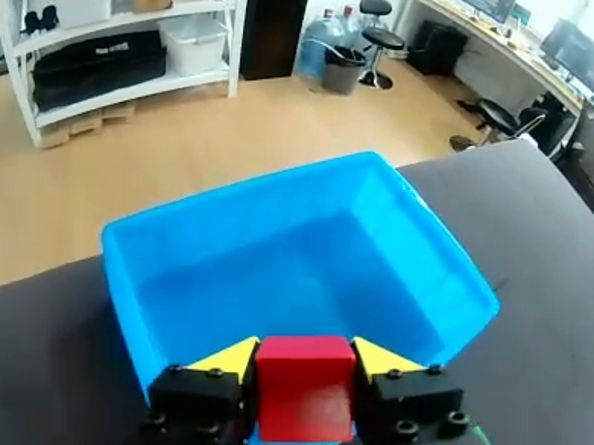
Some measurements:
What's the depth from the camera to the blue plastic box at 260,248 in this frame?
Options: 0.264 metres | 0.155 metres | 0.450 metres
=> 0.264 metres
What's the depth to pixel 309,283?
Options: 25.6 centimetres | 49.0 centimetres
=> 25.6 centimetres
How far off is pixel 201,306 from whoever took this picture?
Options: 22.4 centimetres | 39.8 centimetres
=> 22.4 centimetres
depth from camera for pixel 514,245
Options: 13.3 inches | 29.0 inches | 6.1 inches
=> 13.3 inches
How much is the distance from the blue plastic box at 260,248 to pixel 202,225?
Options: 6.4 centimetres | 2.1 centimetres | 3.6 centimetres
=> 6.4 centimetres
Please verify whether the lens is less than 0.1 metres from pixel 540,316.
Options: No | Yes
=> No
